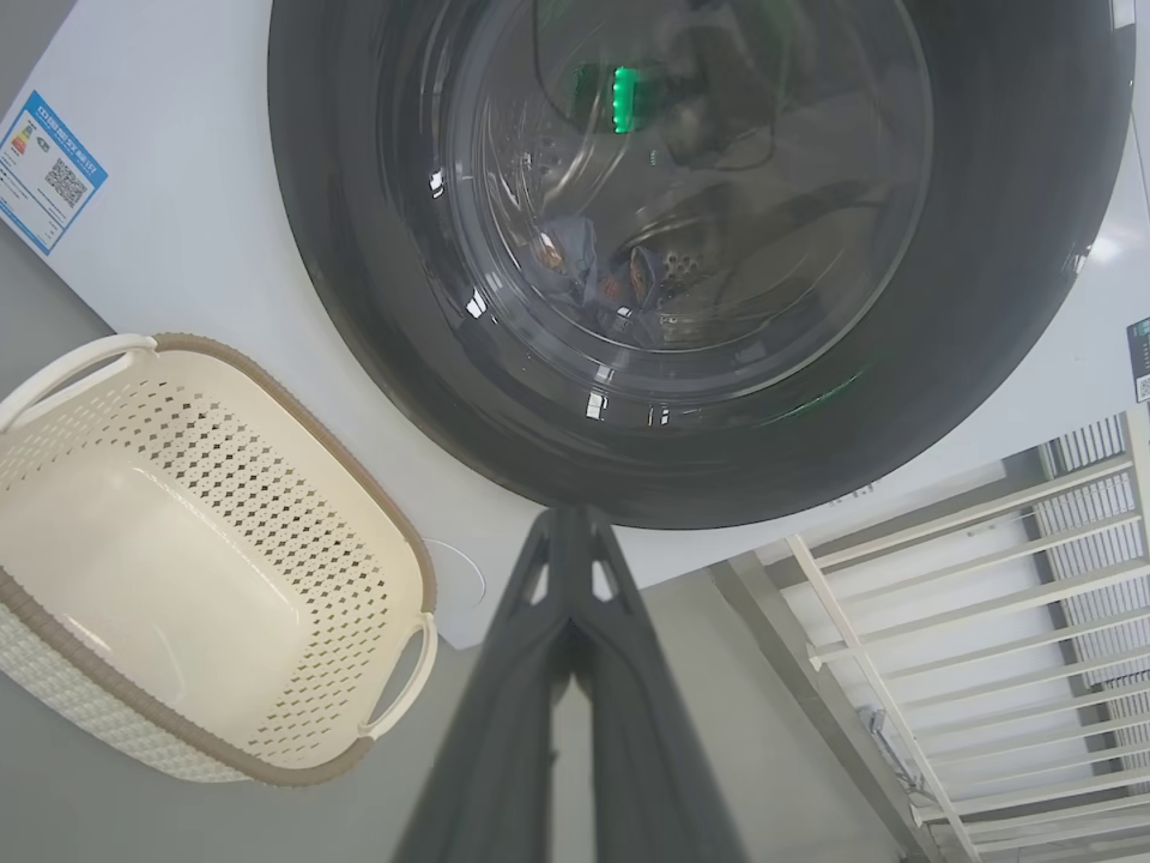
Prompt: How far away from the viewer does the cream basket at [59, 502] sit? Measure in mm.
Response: 427

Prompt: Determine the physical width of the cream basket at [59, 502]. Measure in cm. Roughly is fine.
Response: 30

